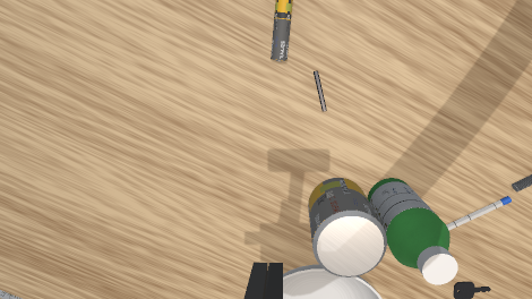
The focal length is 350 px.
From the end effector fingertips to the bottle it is 21.1 cm.
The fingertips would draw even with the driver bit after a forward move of 28.2 cm.
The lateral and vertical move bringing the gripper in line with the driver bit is 4.1 cm right and 5.0 cm up.
